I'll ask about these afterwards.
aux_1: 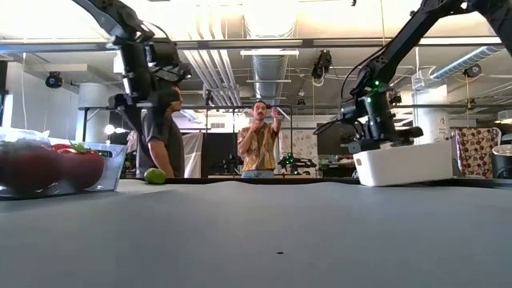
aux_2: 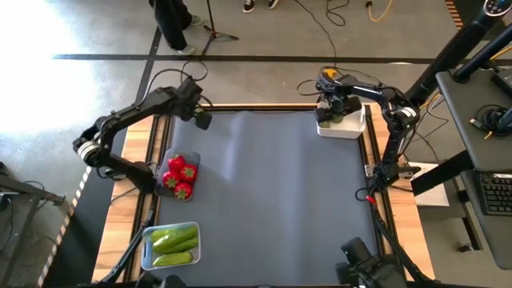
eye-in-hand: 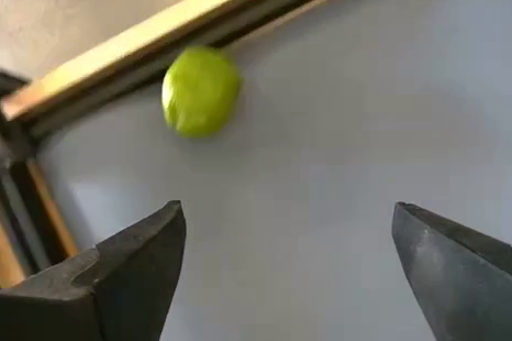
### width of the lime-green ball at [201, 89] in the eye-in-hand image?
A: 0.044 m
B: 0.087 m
A

